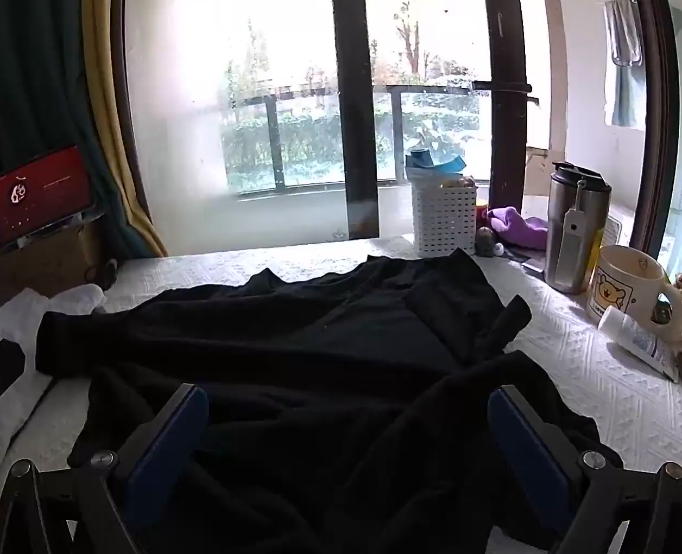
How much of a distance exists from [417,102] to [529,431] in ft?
2.115

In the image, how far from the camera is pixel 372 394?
0.932ft

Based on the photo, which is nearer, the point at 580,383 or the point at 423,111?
the point at 580,383

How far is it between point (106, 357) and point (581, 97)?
101.41 inches

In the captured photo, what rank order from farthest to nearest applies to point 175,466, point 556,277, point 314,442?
point 556,277 > point 314,442 > point 175,466

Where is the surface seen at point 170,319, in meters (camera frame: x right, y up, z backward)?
(-0.218, -0.052, -0.384)

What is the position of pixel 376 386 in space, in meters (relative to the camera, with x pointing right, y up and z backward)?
(0.032, -0.098, -0.288)

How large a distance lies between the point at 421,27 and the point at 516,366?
620mm

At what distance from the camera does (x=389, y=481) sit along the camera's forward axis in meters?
0.191

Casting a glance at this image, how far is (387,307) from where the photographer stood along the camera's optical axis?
1.331ft

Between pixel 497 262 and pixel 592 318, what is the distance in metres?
0.188

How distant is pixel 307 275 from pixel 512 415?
0.448m

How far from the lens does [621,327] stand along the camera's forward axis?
26.6cm

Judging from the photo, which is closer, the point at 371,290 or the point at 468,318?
the point at 468,318

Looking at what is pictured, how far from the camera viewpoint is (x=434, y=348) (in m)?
0.331

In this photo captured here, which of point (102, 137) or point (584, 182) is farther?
point (102, 137)

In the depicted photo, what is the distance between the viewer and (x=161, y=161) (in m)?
0.601

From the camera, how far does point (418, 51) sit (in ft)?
1.728

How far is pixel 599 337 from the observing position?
0.302 meters

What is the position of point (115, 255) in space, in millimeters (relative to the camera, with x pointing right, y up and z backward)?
(-501, 54, -620)

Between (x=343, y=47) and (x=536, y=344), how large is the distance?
0.592 meters

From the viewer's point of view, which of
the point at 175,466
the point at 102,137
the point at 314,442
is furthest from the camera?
the point at 102,137

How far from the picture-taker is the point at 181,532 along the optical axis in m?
0.164
